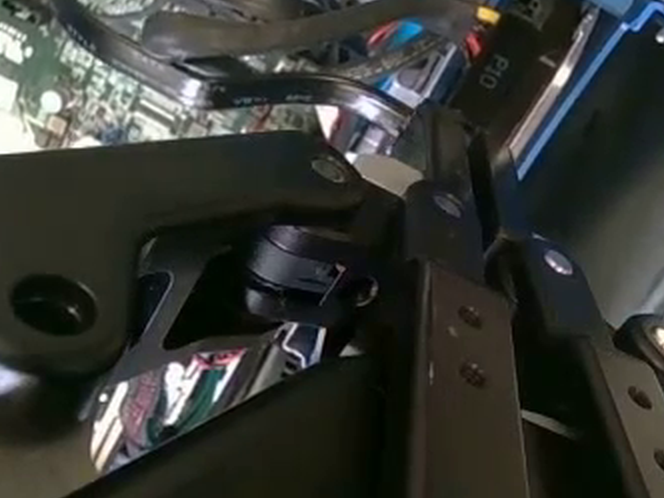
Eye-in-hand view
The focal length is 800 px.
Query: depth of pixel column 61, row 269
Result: ~3.1 in
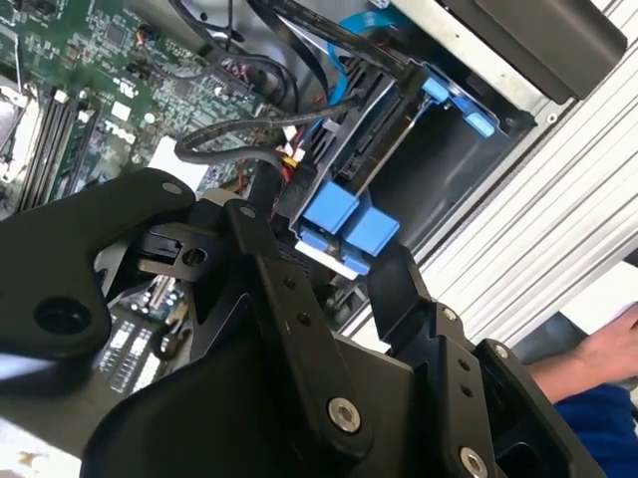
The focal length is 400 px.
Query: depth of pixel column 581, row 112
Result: ~13.4 in
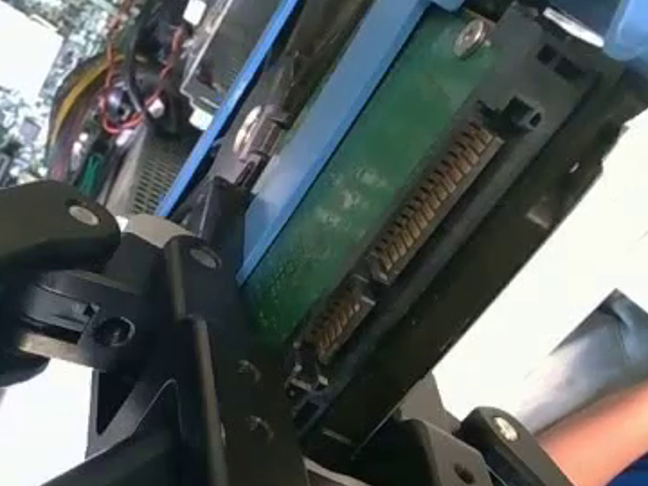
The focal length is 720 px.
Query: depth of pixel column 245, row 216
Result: ~5.6 in
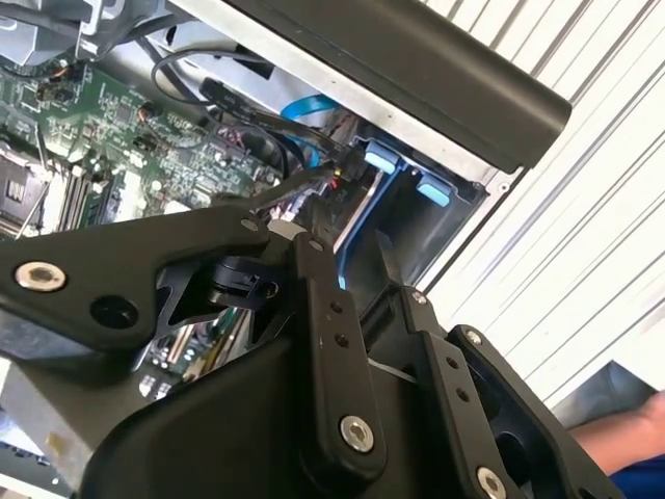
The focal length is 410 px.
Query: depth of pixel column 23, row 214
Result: ~15.5 in
